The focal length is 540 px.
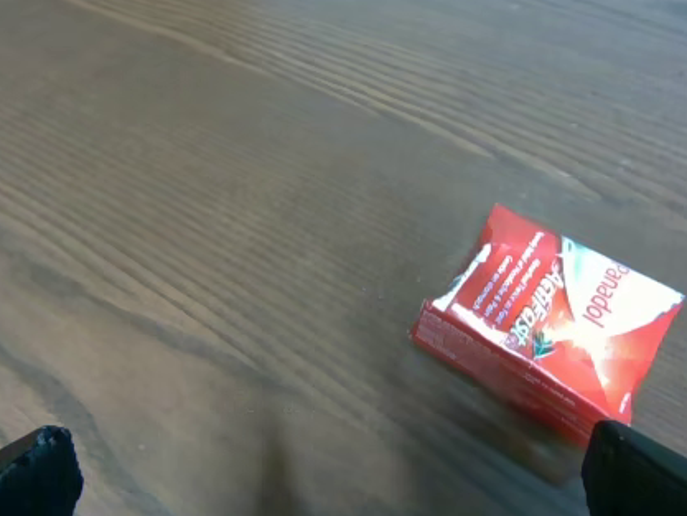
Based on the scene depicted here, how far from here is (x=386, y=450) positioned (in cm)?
20.8

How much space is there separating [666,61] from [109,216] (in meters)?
0.384

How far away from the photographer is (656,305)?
0.213 metres

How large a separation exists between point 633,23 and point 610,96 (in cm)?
10.5

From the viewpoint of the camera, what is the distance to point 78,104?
33.2cm

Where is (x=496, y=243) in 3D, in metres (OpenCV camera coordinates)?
(0.063, -0.006, 0.225)

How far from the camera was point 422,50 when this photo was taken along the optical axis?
1.254ft

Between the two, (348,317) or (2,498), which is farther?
(348,317)

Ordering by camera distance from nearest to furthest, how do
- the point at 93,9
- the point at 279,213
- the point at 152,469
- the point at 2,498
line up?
the point at 2,498
the point at 152,469
the point at 279,213
the point at 93,9

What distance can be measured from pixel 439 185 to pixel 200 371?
162 mm

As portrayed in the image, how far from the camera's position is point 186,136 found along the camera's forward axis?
0.317m

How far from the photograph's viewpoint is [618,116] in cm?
34.4

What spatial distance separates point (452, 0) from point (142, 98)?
0.253m

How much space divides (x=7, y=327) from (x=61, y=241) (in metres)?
0.051

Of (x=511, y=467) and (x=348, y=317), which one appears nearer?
(x=511, y=467)

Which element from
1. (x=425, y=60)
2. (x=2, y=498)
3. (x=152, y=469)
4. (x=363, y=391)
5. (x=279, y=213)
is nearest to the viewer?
(x=2, y=498)

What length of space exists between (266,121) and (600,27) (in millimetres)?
270

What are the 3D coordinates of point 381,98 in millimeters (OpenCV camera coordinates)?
(24, -103, 346)

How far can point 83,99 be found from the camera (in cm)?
33.4

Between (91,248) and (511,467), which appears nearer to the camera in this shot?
(511,467)

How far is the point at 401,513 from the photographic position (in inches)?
7.64

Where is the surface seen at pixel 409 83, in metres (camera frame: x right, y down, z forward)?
(0.043, -0.115, 0.356)

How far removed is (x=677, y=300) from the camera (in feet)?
0.703
